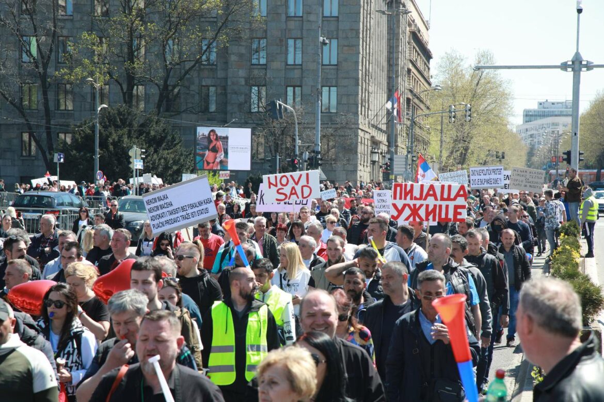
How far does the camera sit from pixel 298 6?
56.1 m

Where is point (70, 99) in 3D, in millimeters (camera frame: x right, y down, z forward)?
(-17721, -7804, 58281)

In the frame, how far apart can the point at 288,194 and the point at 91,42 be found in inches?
1723

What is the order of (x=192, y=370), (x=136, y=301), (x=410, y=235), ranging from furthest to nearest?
(x=410, y=235)
(x=136, y=301)
(x=192, y=370)

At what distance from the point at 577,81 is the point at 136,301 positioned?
2062 centimetres

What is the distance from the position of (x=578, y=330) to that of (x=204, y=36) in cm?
5537

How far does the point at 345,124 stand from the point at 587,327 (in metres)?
48.2

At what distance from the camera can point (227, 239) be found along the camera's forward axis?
11000 mm

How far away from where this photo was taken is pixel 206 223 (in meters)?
11.3

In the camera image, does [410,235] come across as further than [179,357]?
Yes

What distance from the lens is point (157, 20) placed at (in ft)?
184

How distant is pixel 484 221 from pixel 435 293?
11699mm

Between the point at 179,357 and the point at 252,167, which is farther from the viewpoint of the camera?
the point at 252,167

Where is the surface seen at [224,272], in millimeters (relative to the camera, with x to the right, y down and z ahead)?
(-824, 758, 8078)

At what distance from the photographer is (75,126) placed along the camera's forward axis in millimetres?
53438

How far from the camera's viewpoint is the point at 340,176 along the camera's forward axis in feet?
184

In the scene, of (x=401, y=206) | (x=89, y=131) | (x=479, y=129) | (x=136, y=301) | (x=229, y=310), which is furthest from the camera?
(x=479, y=129)

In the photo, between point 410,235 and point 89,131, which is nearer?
point 410,235

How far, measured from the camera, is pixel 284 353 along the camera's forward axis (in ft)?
11.1

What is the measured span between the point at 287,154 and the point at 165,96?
418 inches

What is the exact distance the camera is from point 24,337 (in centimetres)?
475

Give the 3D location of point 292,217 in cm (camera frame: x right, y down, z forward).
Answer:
(-18, 33, 1497)

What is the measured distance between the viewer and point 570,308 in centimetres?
278
